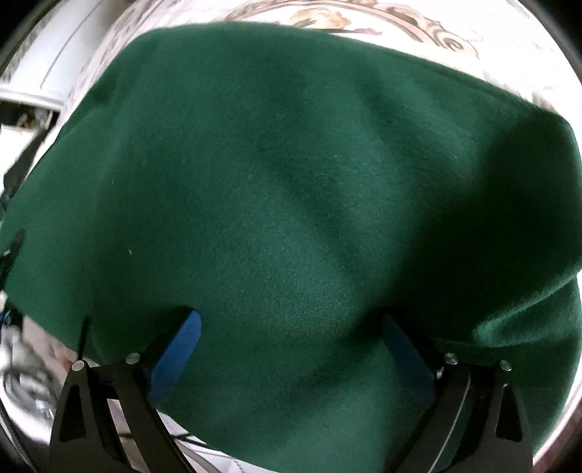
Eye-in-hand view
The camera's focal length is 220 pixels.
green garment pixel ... (x=291, y=181)
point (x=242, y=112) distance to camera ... 11 cm
